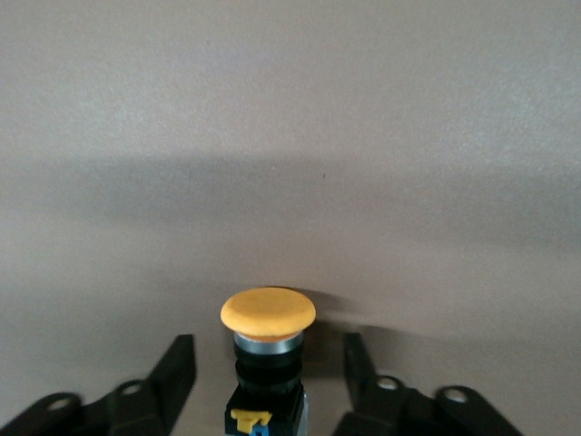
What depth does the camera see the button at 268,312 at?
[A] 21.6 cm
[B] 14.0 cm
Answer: B
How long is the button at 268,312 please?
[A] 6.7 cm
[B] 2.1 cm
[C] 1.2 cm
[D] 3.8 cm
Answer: D
